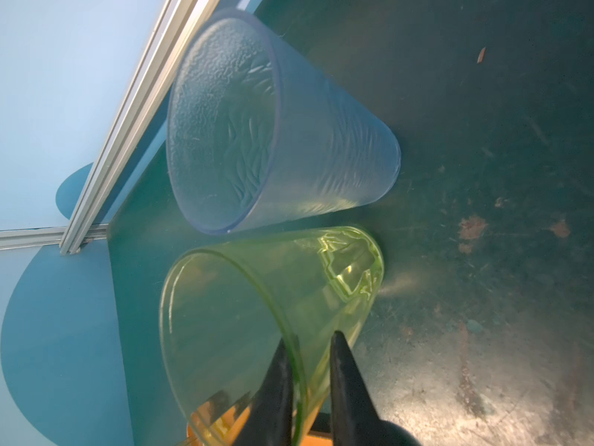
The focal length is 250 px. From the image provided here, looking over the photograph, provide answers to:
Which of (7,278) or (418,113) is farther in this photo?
(7,278)

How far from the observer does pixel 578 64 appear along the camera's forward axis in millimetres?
122

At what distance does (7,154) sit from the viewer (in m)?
0.42

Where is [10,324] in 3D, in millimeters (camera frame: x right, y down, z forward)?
(-638, 210, 603)

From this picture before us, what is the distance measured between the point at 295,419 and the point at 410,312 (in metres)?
0.14

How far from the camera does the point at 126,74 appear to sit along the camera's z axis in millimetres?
340

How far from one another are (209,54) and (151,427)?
702mm

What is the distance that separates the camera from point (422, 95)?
173 millimetres

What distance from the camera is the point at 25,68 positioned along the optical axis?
297 millimetres

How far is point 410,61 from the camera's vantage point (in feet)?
0.58

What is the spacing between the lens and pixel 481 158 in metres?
0.15

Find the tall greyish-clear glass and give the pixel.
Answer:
[274, 127]

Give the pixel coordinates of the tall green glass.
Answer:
(255, 308)

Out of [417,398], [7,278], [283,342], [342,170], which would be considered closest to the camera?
[283,342]

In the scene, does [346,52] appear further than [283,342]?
Yes

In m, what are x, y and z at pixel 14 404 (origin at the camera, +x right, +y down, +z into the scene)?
(-0.590, 0.354, 0.579)

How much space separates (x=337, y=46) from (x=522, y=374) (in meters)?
0.26

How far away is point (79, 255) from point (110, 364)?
278 mm

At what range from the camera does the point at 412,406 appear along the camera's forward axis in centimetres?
19.7
